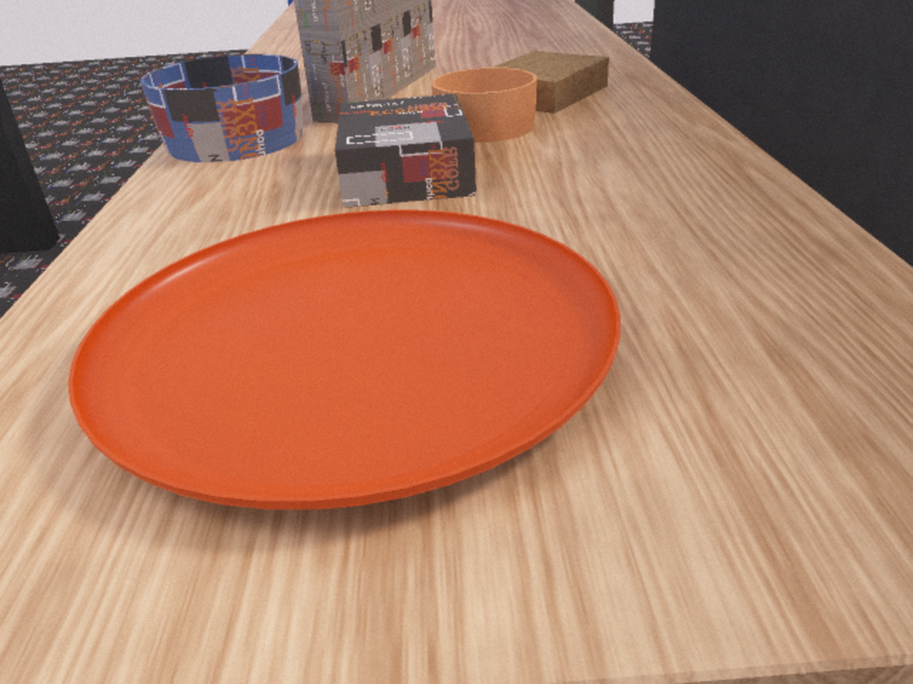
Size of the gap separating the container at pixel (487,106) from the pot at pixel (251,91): 11.5 cm
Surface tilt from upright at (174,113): 4°
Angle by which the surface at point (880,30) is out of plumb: 0°
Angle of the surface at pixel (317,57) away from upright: 0°
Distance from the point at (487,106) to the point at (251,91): 19.0 cm
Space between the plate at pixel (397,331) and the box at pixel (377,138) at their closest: 5.3 cm
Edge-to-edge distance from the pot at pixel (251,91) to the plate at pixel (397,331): 19.3 cm
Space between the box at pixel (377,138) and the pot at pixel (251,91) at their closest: 5.7 cm
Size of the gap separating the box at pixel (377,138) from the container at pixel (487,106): 0.4 cm
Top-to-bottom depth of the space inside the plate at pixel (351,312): 1.5 cm
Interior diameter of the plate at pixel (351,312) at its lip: 25.0 cm
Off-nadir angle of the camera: 58°
